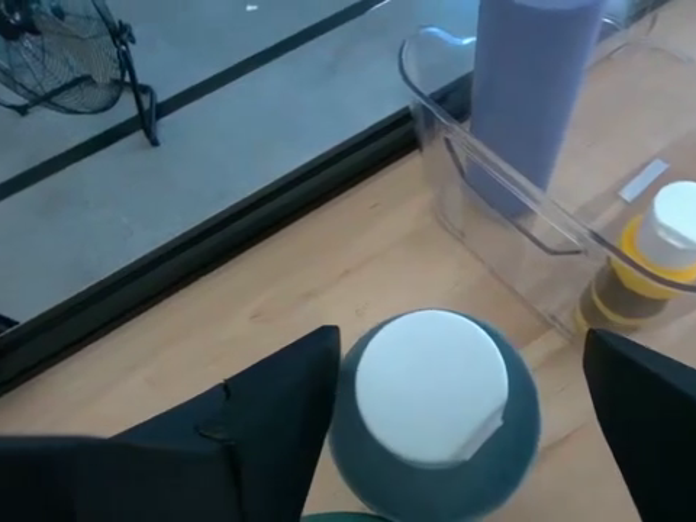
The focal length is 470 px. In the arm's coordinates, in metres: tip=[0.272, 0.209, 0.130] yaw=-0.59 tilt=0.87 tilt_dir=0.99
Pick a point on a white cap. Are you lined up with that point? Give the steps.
White cap: pixel (432, 395)
Going straight down, the gripper lands at: (461, 347)
Offset right in the image ≈ -0.008 m
Offset up in the image ≈ -0.017 m
Image right, in the arm's axes = (cos(yaw), sin(yaw)) = (cos(-0.59), sin(-0.59)) = (0.831, -0.556)
Image up, in the arm's axes = (-sin(yaw), cos(yaw)) = (0.556, 0.831)
Move = offset right · image right + offset up · image up = -0.008 · (0.831, -0.556) + (-0.017) · (0.556, 0.831) = (-0.016, -0.010) m
New position = tip + move = (0.272, 0.209) + (-0.016, -0.010) = (0.256, 0.199) m
Distance to move = √((-0.016)² + (-0.010)²) = 0.019 m
Lined up (within 0.02 m)? 0.019 < 0.02, so yes
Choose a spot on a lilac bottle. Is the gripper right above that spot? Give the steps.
Lilac bottle: pixel (531, 73)
Going straight down, the gripper lands at: (461, 347)
Offset right in the image ≈ 0.036 m
Offset up in the image ≈ 0.125 m
Image right, in the arm's axes = (cos(yaw), sin(yaw)) = (cos(-0.59), sin(-0.59)) = (0.831, -0.556)
Image up, in the arm's axes = (-sin(yaw), cos(yaw)) = (0.556, 0.831)
Move = offset right · image right + offset up · image up = 0.036 · (0.831, -0.556) + 0.125 · (0.556, 0.831) = (0.099, 0.084) m
New position = tip + move = (0.272, 0.209) + (0.099, 0.084) = (0.371, 0.293) m
Distance to move = √(0.099² + 0.084²) = 0.130 m
Lined up (within 0.02 m)? 0.130 ≥ 0.02, so no
